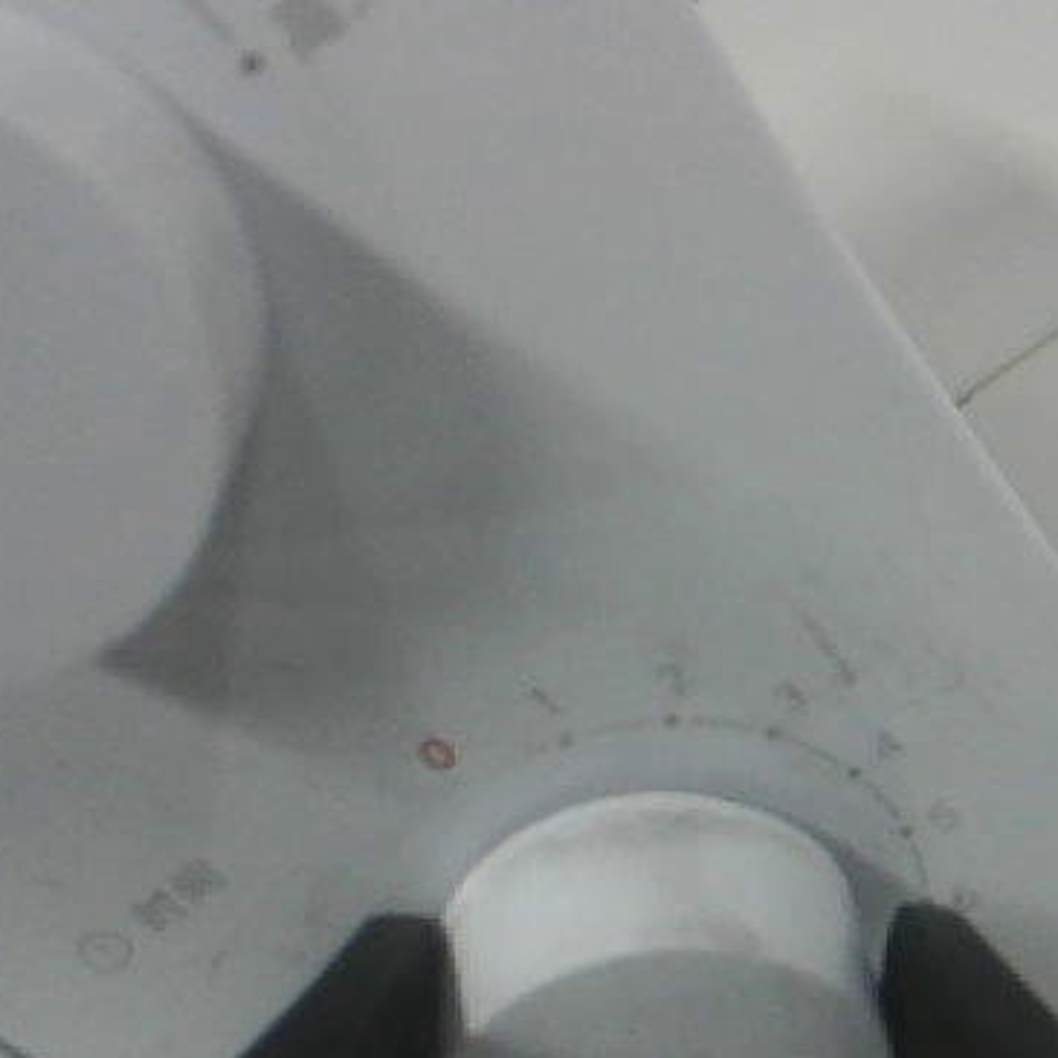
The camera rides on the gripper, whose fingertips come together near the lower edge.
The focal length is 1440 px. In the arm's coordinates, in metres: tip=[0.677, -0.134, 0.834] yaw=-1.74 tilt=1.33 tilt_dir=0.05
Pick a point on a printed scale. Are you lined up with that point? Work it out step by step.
Printed scale: pixel (682, 700)
Where the gripper would land, going straight down: (655, 1019)
Gap right in the picture ≈ 0.019 m
Gap up in the picture ≈ 0.010 m
Picture right, in the arm's axes = (cos(yaw), sin(yaw)) = (cos(-1.74), sin(-1.74)) = (-0.168, -0.986)
Picture up, in the arm's axes = (-sin(yaw), cos(yaw)) = (0.986, -0.168)
Move = gap right × picture right + gap up × picture up = 0.019 × (-0.168, -0.986) + 0.010 × (0.986, -0.168) = (0.007, -0.020) m
Goal = tip + move = (0.677, -0.134) + (0.007, -0.020) = (0.684, -0.154) m
Length of the move = √(0.007² + (-0.020)²) = 0.021 m
Lined up (within 0.02 m)? 0.021 ≥ 0.02, so no
